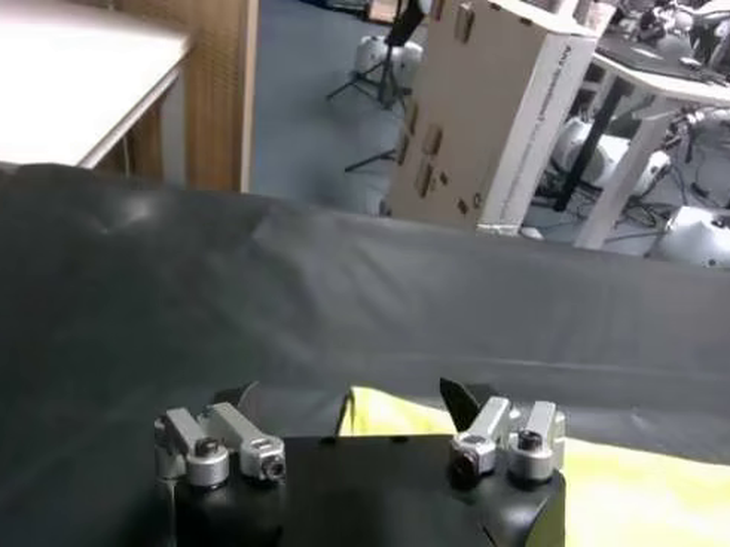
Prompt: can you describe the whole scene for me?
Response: a black gripper with silver metal linkages is at the bottom of the view, over a dark, smooth covering with some yellow material lying on it. behind that is a cluttered room with a grey-blue floor, a white tabletop on the left and a large cardboard box standing near the middle. on the right there's a light-coloured table with cables and white, rounded equipment around it.

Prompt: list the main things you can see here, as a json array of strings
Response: ["black and silver gripper", "yellow material", "dark covering", "cardboard box", "white tabletop", "wooden panel", "black tripod-style stand", "light-coloured table", "cables", "white rounded equipment"]

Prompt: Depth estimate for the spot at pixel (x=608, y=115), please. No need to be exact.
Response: About 216cm.

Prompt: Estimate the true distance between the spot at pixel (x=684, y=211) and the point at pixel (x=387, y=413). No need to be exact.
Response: About 228cm.

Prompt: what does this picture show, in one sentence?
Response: it's a gripper's view of a dark surface with yellow material on it, with a cluttered workspace full of tables, equipment and a big cardboard box in the background.

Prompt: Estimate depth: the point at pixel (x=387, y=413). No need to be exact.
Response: About 26cm.

